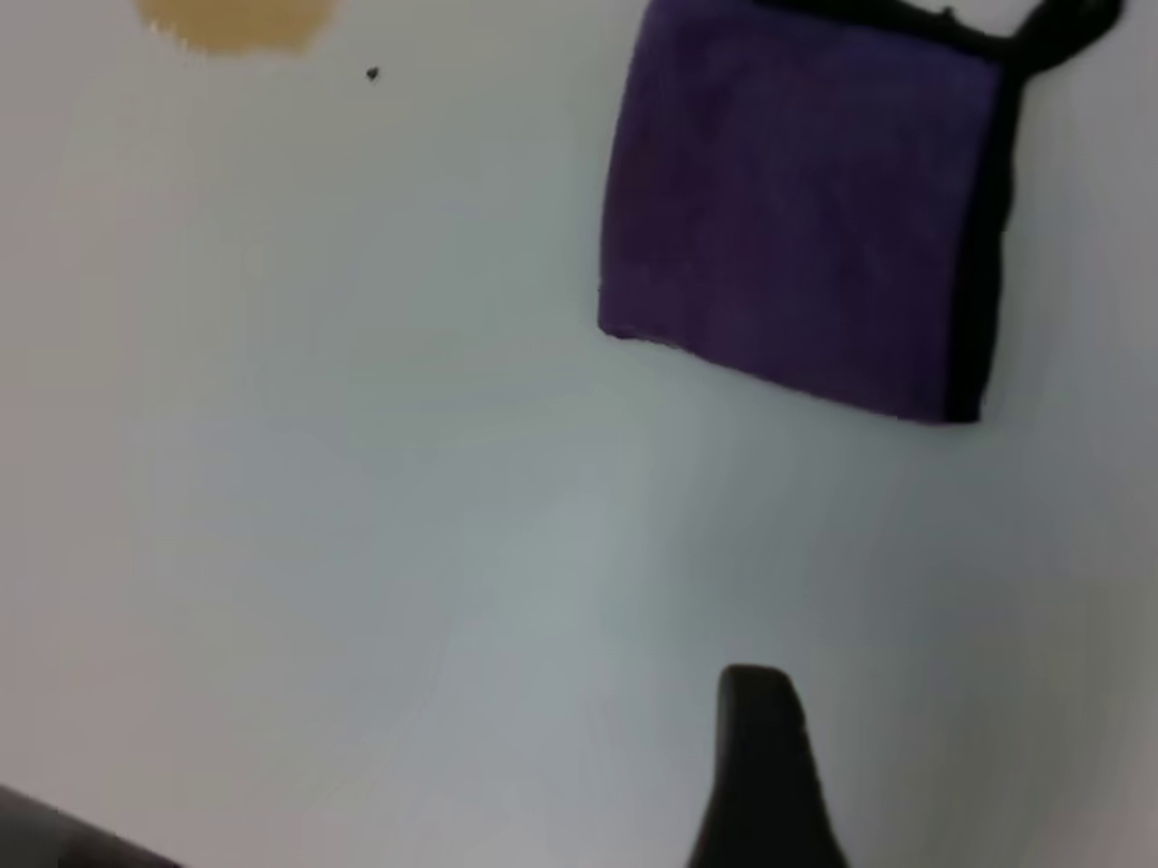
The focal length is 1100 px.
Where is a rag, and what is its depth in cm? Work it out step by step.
Pixel: (806, 208)
Opposite edges: (622, 106), (1009, 209)
Size in the image = sqrt((1009 - 622)**2 + (209 - 106)**2) = 400 px
Real size ~ 11.7 cm
Depth = focal length * real size / size in the image = 1100 * 11.7 / 400 = 32.2 cm
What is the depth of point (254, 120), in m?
0.35
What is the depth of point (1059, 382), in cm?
32.2
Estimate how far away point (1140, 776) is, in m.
0.31
